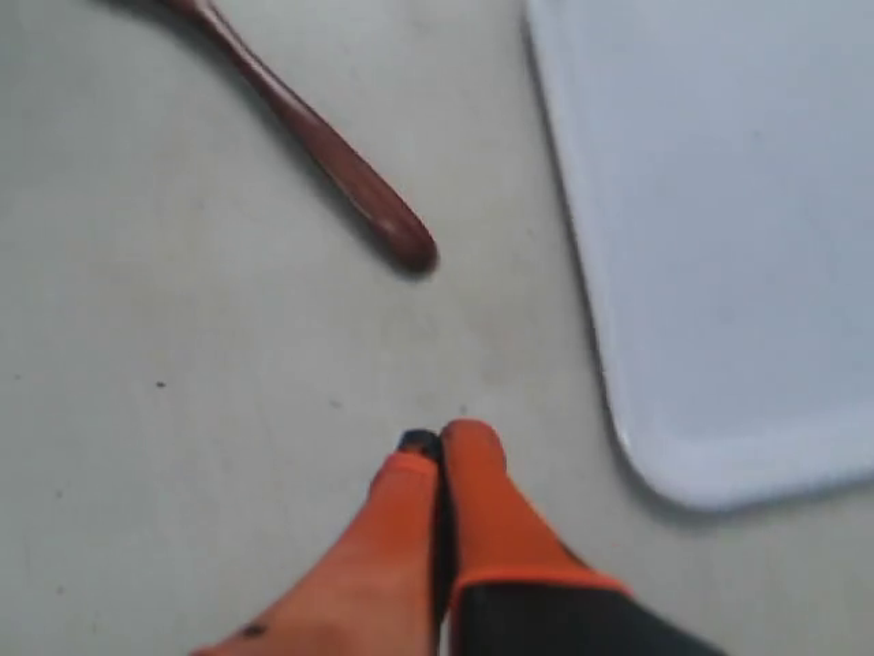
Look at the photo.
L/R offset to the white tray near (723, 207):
right by 4.0 in
